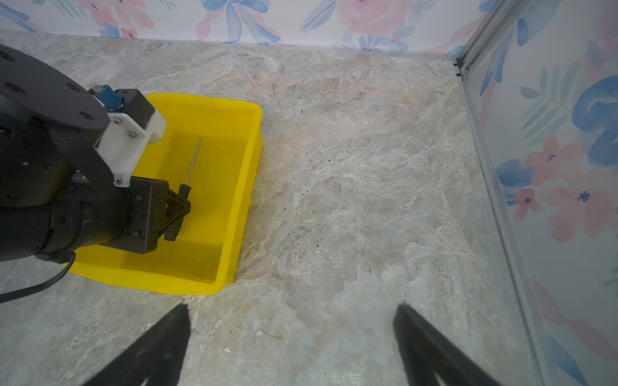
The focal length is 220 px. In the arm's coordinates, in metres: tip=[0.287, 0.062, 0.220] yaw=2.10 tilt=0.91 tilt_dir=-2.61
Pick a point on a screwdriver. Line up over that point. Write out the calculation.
Screwdriver: at (192, 162)
Spot straight below the gripper: (293, 305)
Offset right in the picture: about -0.170 m
Offset up in the picture: about 0.203 m
Picture right, in the arm's axes = (cos(yaw), sin(yaw)) = (cos(2.10), sin(2.10)) = (-0.505, 0.863)
Picture up, in the arm's axes = (-sin(yaw), cos(yaw)) = (-0.863, -0.505)
Move = offset right * picture right + offset up * picture up = -0.170 * (-0.505, 0.863) + 0.203 * (-0.863, -0.505) = (-0.089, -0.249) m
Target = tip + move = (0.287, 0.062) + (-0.089, -0.249) = (0.198, -0.187) m
Distance to move = sqrt((-0.089)^2 + (-0.249)^2) = 0.264 m
Lined up before the move (within 0.02 m)? 0.264 >= 0.02, so no
